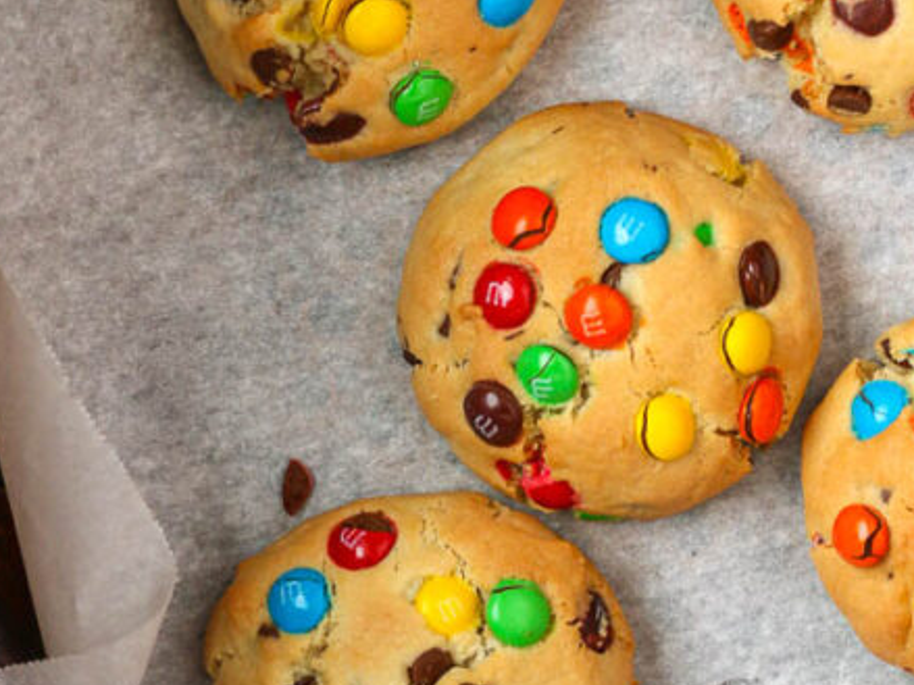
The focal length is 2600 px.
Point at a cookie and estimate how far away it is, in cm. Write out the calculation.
Position in the image: (421, 673)
Opposite edges: (209, 669), (629, 679)
Size in the image = √((629 − 209)² + (679 − 669)²) = 420 px
True size ≈ 6.9 cm
Distance = focal length × true size ÷ size in the image = 2600 × 6.9 ÷ 420 = 42.7 cm
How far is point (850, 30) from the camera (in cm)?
42.9
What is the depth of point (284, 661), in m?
0.423
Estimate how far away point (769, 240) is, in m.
0.434
